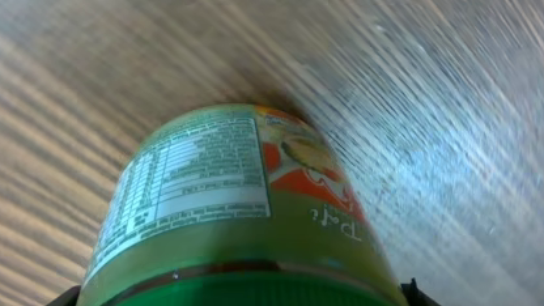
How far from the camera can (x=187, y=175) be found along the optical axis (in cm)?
8.4

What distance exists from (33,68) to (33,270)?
72 mm

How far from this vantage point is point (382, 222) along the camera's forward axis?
14.2 cm

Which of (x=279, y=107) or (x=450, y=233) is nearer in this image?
(x=279, y=107)

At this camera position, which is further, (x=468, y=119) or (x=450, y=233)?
(x=450, y=233)

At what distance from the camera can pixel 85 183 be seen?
12.1 cm

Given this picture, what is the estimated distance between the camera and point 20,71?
4.01 inches

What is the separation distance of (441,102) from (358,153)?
2.7 cm

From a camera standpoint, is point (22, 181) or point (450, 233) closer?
point (22, 181)

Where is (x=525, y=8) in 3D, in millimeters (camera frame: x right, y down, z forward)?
(63, -36, 110)

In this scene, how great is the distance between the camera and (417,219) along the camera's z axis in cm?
14.3

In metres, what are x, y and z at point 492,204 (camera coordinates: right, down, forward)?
(0.072, 0.017, 0.144)

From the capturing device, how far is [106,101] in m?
0.109

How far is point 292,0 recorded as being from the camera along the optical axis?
0.102m

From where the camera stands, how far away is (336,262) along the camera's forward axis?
0.225 ft

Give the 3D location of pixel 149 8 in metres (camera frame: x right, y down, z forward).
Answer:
(-0.029, -0.034, 0.098)

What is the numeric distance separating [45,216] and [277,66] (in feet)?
0.274

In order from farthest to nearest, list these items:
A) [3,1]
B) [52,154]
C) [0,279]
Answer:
[0,279] → [52,154] → [3,1]

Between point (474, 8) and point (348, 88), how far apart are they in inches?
1.41

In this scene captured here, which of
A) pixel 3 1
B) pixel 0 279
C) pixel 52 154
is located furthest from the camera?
pixel 0 279

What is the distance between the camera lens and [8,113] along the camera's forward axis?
0.107 meters

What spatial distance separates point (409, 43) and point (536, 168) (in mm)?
64

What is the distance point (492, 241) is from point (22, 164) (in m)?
0.155
